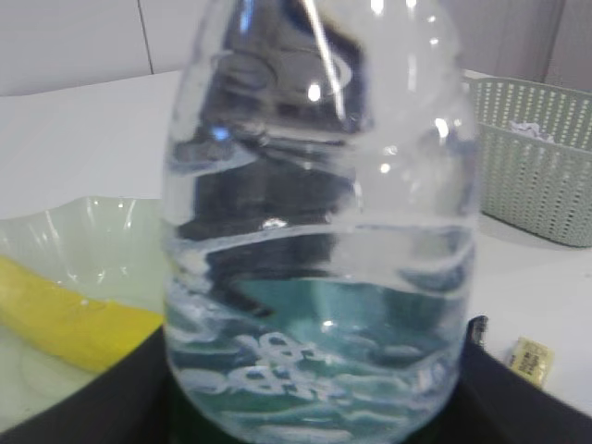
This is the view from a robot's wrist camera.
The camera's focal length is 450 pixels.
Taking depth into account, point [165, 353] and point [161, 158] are 50.8 cm apart.
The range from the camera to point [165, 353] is 8.8 cm.
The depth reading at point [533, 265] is 38.2 cm.
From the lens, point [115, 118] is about 68.7 cm away.
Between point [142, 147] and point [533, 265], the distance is 46.9 cm.
